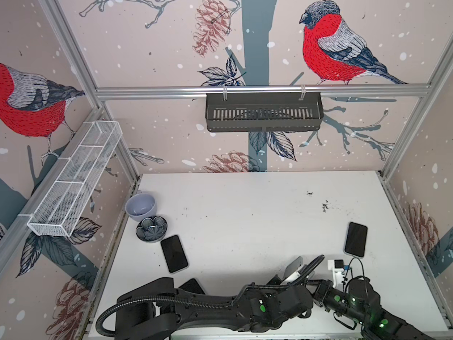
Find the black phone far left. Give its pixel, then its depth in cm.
(176, 260), 95.8 cm
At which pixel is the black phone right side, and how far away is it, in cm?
(360, 231), 105.2 cm
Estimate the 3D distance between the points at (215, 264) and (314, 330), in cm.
39.2
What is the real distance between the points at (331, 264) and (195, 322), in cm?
47.1
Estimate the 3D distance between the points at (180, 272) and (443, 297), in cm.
92.4
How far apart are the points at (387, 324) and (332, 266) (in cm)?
19.9
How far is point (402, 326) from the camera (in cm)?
61.4
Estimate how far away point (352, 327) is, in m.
0.72
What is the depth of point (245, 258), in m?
0.97
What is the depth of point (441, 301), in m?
0.91
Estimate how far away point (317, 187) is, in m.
1.22
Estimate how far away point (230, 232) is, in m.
1.04
